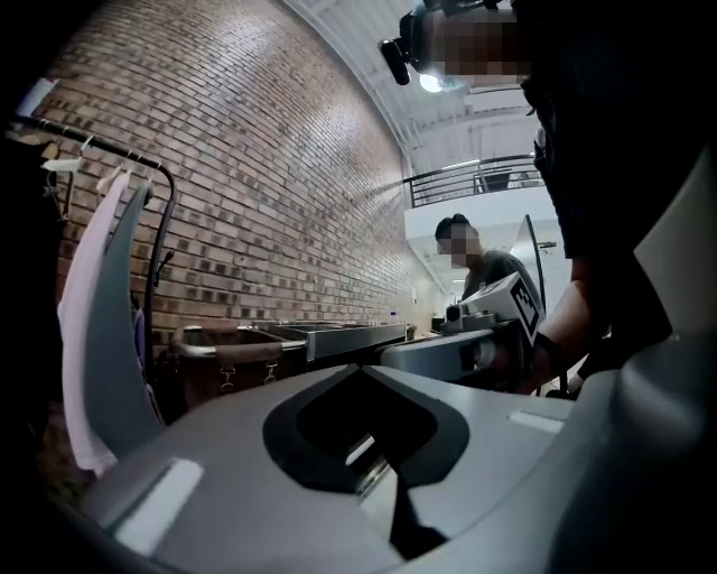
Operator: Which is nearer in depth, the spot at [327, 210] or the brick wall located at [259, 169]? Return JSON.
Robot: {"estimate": "brick wall located at [259, 169]"}
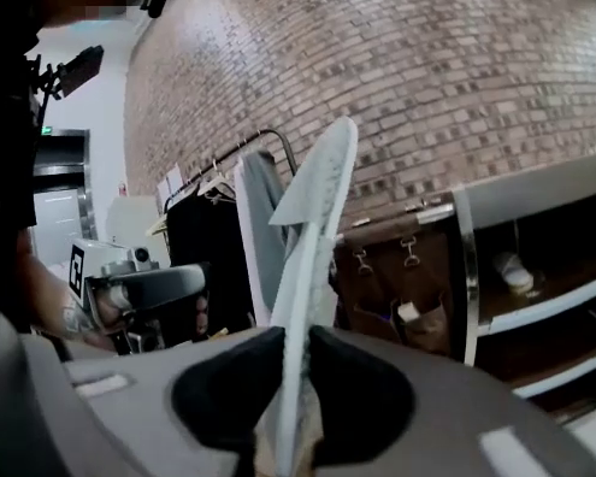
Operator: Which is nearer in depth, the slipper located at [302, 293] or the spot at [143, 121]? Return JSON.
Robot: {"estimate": "slipper located at [302, 293]"}
